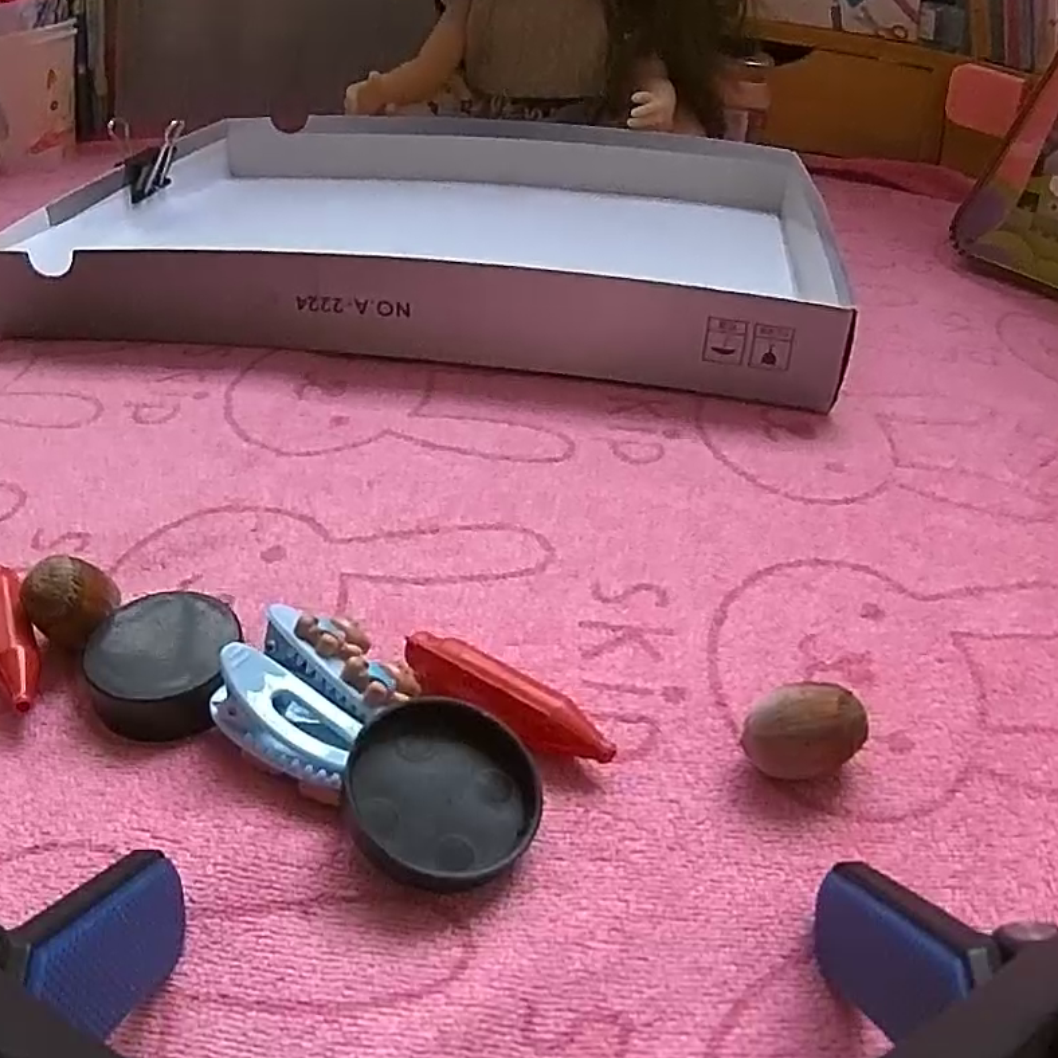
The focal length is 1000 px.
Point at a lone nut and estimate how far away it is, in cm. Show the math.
Pixel: (806, 731)
Edge pixels: (740, 732), (869, 732)
Size in pixels = 869 − 740 = 129 px
Real size ≈ 2.4 cm
Distance = focal length × real size / size in pixels = 1000 × 2.4 / 129 = 18.6 cm
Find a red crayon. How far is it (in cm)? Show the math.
Pixel: (508, 693)
Edge pixels: (404, 645), (616, 758)
Size in pixels = √((616 − 404)² + (758 − 645)²) = 240 px
Real size ≈ 4.7 cm
Distance = focal length × real size / size in pixels = 1000 × 4.7 / 240 = 19.6 cm
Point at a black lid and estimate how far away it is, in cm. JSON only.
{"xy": [443, 794], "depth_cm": 16.7}
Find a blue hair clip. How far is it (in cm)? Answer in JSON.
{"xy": [286, 717], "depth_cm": 17.9}
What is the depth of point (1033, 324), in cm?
37.9
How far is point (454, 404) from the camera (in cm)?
28.9
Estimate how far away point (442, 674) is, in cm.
18.9
